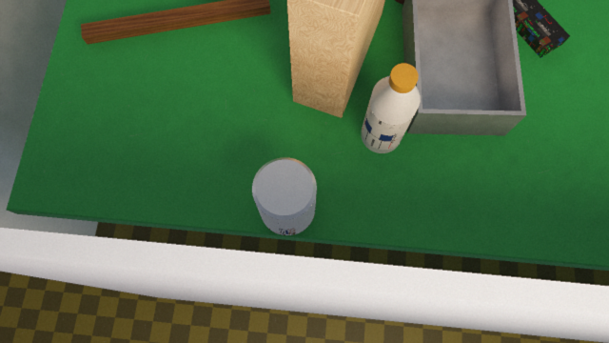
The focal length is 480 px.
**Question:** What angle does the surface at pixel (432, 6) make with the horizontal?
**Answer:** ~89°

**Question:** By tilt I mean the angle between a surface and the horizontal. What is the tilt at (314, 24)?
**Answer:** ~90°

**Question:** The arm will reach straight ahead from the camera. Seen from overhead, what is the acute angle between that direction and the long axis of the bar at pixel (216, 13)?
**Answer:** ~80°

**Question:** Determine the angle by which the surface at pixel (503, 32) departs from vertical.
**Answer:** ~0°

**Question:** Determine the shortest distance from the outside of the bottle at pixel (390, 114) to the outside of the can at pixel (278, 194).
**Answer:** ~105 mm

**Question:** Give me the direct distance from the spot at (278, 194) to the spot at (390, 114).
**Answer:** ~160 mm

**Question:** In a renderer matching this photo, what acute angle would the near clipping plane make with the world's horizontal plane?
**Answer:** ~17°

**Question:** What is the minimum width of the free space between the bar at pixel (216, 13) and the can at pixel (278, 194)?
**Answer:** ~272 mm

